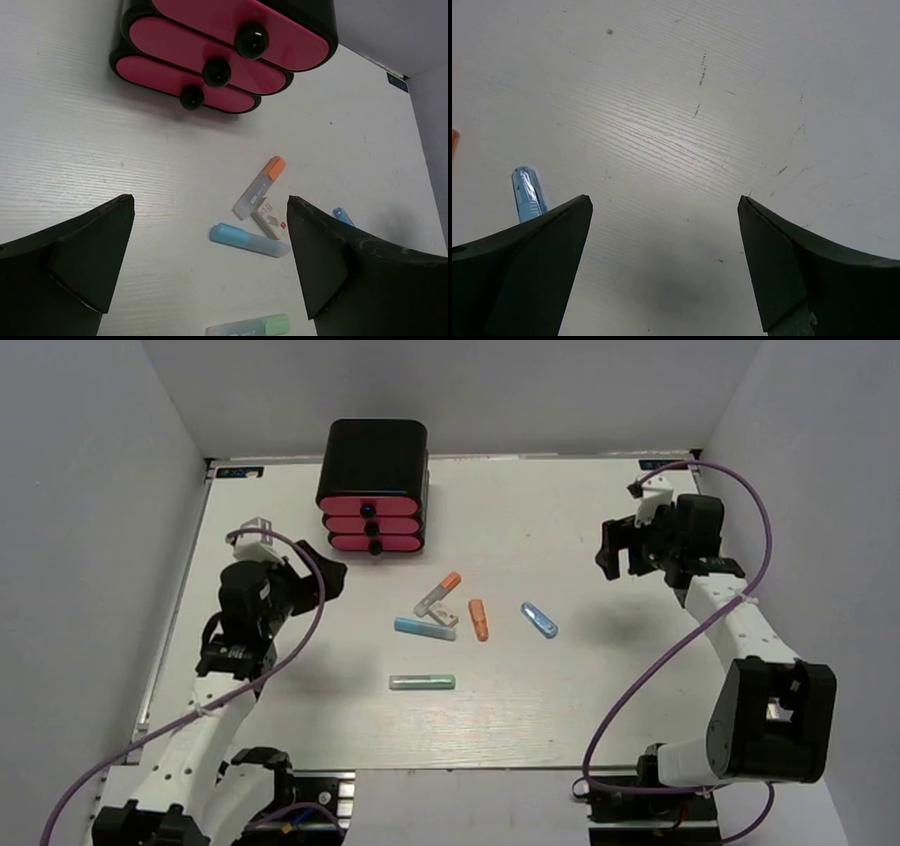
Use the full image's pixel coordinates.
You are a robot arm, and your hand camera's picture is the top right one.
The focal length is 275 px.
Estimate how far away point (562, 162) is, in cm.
28.4
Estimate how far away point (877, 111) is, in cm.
28.3
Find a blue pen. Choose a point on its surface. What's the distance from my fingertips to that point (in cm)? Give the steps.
Where the fingertips would meet: at (664, 202), depth ~ 14.9 cm
Blue pen: at (526, 192), depth ~ 27.2 cm
Forward = object depth - fingertip depth = 27.2 - 14.9 = 12.3 cm
Right of the fingertips ~ -14.3 cm
Down from the fingertips ~ 0.4 cm
Straight-line distance = sqrt(forward**2 + right**2 + down**2) = sqrt(12.3**2 + (-14.3)**2 + 0.4**2) = 18.9 cm
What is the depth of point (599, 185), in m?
0.282
